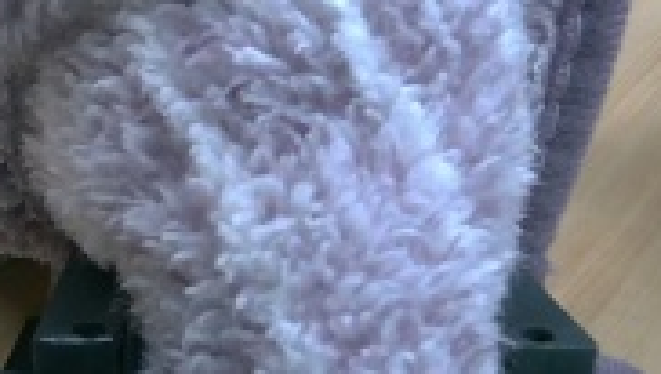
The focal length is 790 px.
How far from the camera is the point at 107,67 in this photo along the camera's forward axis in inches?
2.83

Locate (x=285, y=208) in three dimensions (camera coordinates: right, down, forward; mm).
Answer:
(-4, 2, 70)

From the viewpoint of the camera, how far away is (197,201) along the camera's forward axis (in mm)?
70

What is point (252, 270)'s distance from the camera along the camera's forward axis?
0.07 m

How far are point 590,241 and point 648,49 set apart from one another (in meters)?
0.09

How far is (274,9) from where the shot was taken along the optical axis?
7.1 centimetres

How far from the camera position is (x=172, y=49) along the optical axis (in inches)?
2.79

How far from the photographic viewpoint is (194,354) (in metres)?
0.07

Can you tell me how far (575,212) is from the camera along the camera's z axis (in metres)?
0.19

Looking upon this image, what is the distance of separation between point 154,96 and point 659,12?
0.779 feet

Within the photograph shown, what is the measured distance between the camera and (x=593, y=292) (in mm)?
175

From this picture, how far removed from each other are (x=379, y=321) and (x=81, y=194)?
0.03 meters

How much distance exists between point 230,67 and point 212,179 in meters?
0.01

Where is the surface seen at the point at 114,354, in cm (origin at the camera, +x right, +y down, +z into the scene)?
(-2.0, 1.6, 7.1)

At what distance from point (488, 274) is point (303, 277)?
1.8 centimetres

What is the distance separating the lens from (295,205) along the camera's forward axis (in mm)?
70

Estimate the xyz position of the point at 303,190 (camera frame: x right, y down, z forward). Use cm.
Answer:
(-0.3, 0.0, 7.1)
